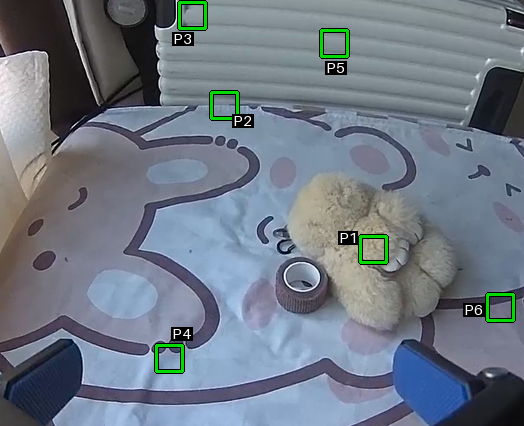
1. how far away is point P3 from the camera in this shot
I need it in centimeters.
about 51.0 cm
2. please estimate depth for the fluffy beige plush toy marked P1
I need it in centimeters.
about 35.7 cm
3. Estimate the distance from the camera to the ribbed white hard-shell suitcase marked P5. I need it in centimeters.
about 53.1 cm
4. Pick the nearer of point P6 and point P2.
point P6
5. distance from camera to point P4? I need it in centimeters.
about 34.7 cm
